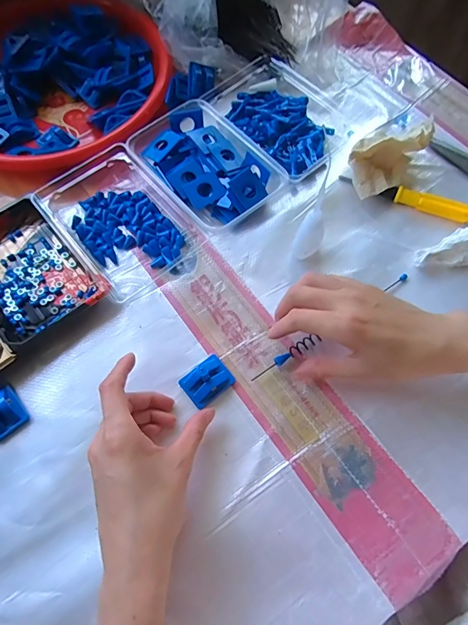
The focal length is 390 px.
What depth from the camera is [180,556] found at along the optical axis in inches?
12.05

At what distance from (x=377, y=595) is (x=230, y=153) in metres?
0.45

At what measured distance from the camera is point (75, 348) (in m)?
0.39

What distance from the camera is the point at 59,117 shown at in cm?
50.7

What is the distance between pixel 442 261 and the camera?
15.77 inches

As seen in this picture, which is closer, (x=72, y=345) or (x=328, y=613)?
(x=328, y=613)

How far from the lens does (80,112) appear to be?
0.51 meters

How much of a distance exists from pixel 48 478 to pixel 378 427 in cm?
29.5

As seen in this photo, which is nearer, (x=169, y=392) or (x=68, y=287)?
(x=169, y=392)

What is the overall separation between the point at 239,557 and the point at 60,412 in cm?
20.2

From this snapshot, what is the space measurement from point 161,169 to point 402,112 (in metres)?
0.32

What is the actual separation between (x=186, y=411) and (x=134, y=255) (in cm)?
18.0

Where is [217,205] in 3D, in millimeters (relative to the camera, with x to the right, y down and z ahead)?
(-19, -119, 431)

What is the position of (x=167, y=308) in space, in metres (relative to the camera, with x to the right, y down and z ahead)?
(-0.069, -0.004, 0.403)

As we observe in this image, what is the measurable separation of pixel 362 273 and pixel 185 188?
0.701 feet

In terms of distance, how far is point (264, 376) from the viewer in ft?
1.21

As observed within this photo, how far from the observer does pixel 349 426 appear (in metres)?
0.35

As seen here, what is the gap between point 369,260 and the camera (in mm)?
418

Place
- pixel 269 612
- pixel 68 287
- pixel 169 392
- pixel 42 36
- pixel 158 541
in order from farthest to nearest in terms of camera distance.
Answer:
1. pixel 42 36
2. pixel 68 287
3. pixel 169 392
4. pixel 269 612
5. pixel 158 541

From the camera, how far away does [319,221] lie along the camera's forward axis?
0.37m

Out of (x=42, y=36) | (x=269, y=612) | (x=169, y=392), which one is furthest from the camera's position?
(x=42, y=36)

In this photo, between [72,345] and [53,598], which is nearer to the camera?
[53,598]

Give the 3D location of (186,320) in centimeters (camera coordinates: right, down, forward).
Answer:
(-4.8, 0.8, 39.6)
